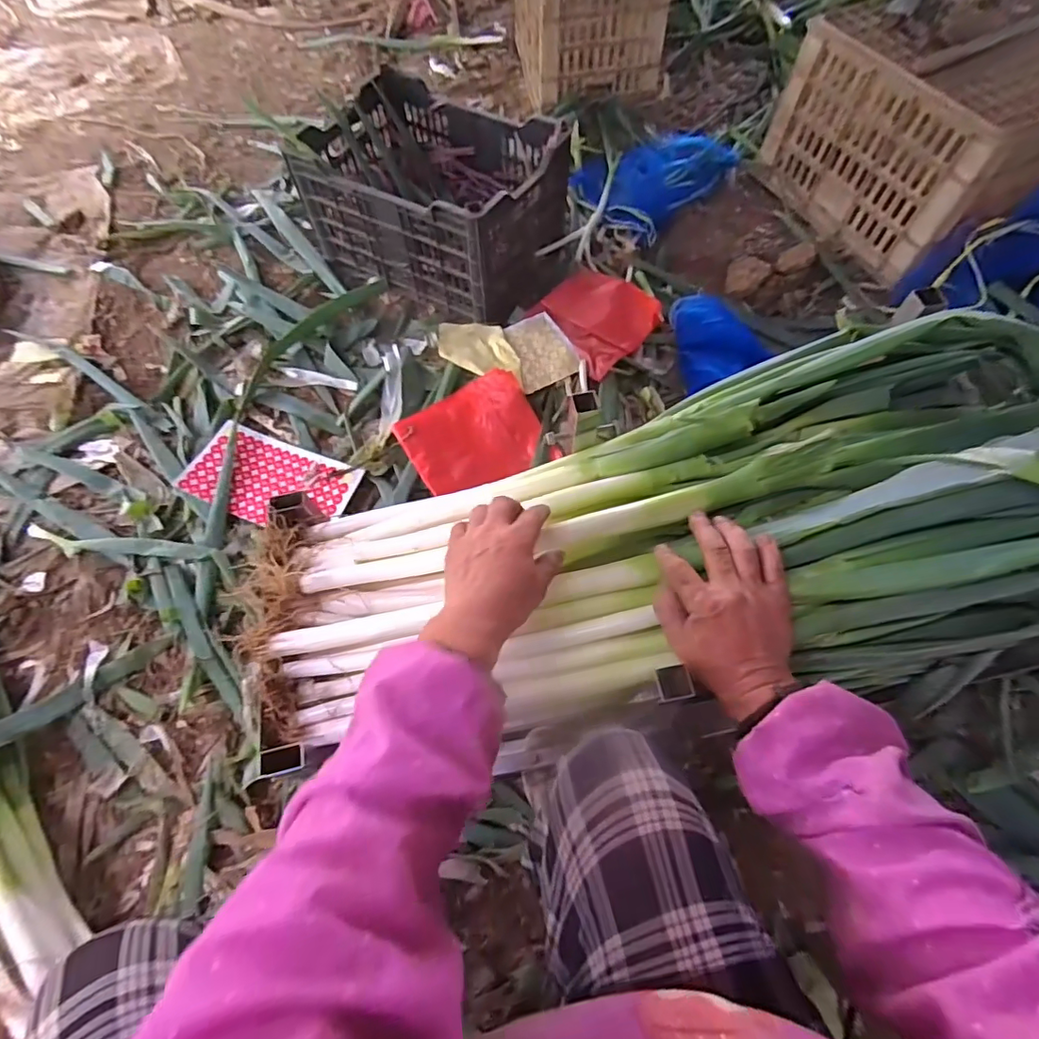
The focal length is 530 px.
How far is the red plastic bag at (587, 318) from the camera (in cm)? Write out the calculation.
Endpoints: (565, 279), (636, 351)
True span ≈ 20.8 cm
Apparent span = sqrt((636 - 565)^2 + (351 - 279)^2) = 101 px
Depth = focal length * true span / apparent span = 530 * 20.8 / 101 = 109.1 cm
